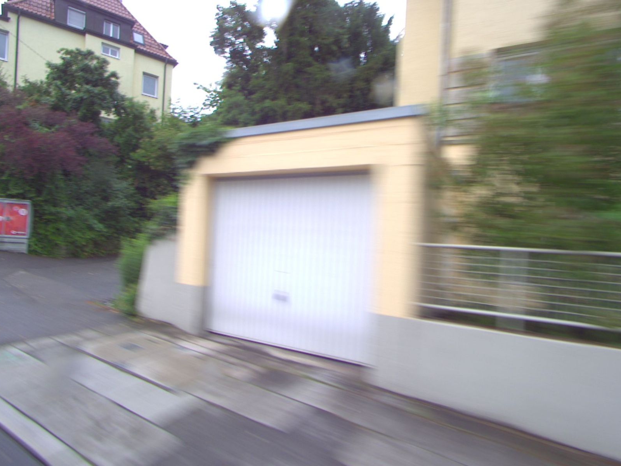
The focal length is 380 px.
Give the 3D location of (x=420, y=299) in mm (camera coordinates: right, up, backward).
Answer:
(1137, -662, -4035)

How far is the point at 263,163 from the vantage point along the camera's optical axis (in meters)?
4.57

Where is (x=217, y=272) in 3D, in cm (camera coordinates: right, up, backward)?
(-128, -52, -513)

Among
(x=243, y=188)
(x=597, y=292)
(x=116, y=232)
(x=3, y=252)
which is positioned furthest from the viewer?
(x=116, y=232)

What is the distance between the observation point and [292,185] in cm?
463

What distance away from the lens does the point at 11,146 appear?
8.81m

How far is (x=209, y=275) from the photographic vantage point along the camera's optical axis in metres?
5.14

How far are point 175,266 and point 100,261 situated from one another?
7118 millimetres

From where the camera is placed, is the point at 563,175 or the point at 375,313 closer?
the point at 563,175

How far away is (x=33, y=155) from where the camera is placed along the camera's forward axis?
359 inches

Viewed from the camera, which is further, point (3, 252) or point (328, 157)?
point (3, 252)

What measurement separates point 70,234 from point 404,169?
1040 centimetres

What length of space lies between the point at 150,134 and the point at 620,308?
52.7 ft

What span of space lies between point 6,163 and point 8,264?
97.1 inches

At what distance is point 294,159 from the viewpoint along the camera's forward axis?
14.3 feet

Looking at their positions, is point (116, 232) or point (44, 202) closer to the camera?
point (44, 202)

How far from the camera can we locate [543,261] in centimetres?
402

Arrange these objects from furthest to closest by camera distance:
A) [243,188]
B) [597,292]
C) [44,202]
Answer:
[44,202] > [243,188] > [597,292]

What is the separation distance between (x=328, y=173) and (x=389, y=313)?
164 centimetres

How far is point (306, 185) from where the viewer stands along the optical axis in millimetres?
4558

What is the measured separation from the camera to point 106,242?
12.6m

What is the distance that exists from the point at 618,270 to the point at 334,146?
296 cm

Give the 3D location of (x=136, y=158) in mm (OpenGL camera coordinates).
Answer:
(-6907, 2848, -14873)
